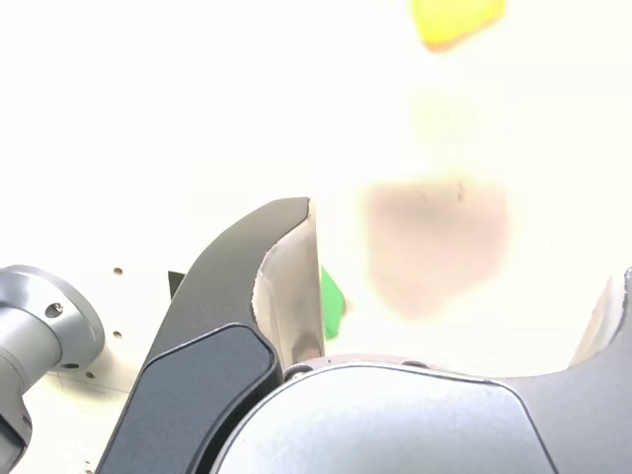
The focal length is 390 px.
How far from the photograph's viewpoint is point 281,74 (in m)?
0.202

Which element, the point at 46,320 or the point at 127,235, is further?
the point at 46,320

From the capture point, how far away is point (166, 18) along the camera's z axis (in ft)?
0.655

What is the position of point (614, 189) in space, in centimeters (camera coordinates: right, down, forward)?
(15.7, -2.5, 19.8)

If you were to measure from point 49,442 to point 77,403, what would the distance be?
9.6 cm

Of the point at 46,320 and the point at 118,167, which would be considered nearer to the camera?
the point at 118,167

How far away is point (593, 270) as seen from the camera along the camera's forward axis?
0.221 metres

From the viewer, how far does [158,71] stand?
21.3 centimetres

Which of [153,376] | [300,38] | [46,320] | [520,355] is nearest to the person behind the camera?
[153,376]

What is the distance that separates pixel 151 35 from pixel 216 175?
0.082m

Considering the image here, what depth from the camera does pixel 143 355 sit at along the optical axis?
0.325 metres

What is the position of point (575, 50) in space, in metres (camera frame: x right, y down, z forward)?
(0.120, -0.085, 0.174)

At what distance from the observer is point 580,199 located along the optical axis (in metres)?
0.204

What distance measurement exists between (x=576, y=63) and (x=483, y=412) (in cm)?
19.0

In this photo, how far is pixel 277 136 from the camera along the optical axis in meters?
0.217

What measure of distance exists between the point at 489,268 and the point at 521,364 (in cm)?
8.3

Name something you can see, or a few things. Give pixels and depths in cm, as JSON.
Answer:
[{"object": "green cube", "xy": [332, 301], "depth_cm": 26.3}, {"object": "yellow cube", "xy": [459, 22], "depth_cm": 14.3}]

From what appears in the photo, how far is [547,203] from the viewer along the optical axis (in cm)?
20.8
